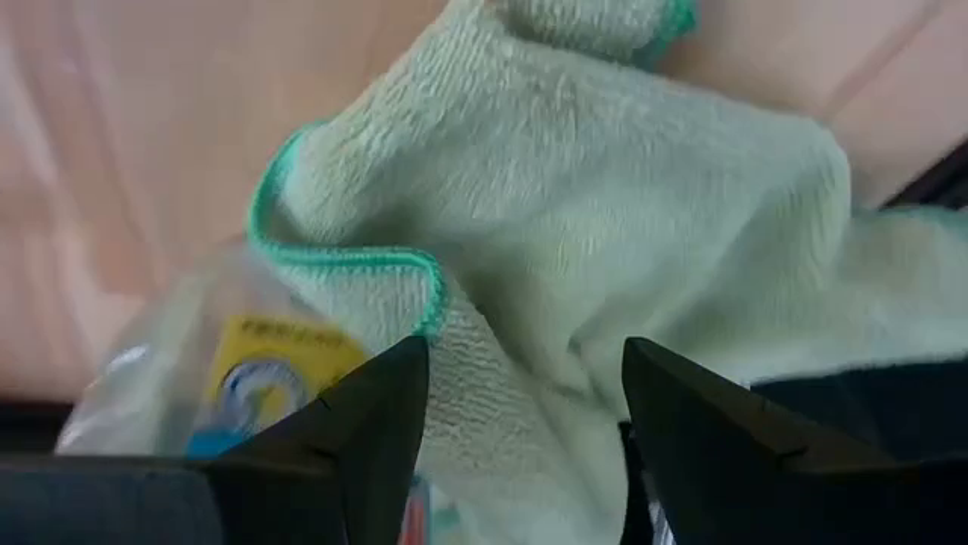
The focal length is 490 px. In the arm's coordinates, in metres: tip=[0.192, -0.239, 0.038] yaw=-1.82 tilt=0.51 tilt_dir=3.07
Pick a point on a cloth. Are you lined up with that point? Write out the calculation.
Cloth: at (616, 206)
Where the gripper would land: (512, 253)
Offset right in the image: about 0.025 m
Offset up in the image: about 0.016 m
Image right, in the arm's axes = (cos(yaw), sin(yaw)) = (cos(-1.82), sin(-1.82)) = (-0.247, -0.969)
Image up, in the arm's axes = (-sin(yaw), cos(yaw)) = (0.969, -0.247)
Move = offset right * image right + offset up * image up = 0.025 * (-0.247, -0.969) + 0.016 * (0.969, -0.247) = (0.009, -0.028) m
Goal = tip + move = (0.192, -0.239) + (0.009, -0.028) = (0.201, -0.267) m
Distance to move = sqrt(0.009^2 + (-0.028)^2) = 0.029 m
Lined up (within 0.02 m)? 0.029 >= 0.02, so no
